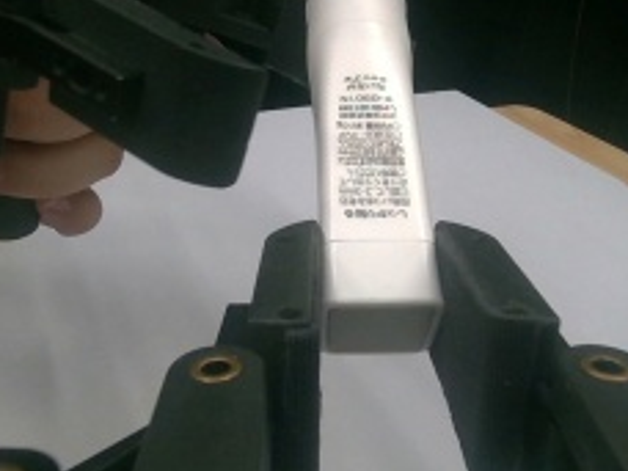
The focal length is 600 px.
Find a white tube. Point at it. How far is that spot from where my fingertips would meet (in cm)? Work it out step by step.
Where the fingertips would meet: pixel (362, 269), depth ≈ 11.2 cm
White tube: pixel (381, 282), depth ≈ 8.1 cm
Ahead = object depth − fingertip depth = 8.1 − 11.2 = -3.1 cm
Right of the fingertips ≈ 0.0 cm
Down from the fingertips ≈ 0.0 cm
Total distance = √(ahead² + right² + down²) = √((-3.1)² + 0.0² + 0.0²) = 3.1 cm
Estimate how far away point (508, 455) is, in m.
0.075
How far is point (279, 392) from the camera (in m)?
0.068
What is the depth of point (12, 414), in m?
0.214
